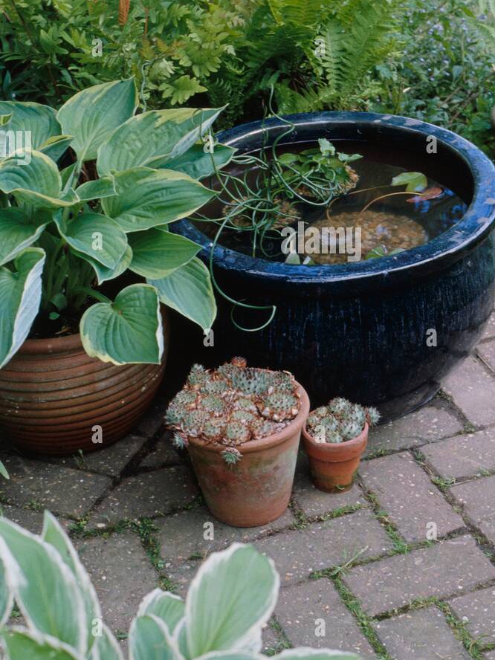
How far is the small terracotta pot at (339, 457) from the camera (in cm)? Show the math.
Opposite edges: (367, 424), (318, 488)
Physical size ~ 22.4 cm
Size in the image = sqrt((367 - 318)**2 + (488 - 424)**2) = 81 px
Focal length ~ 980 px
Depth = focal length * physical size / size in the image = 980 * 22.4 / 81 = 271.0 cm
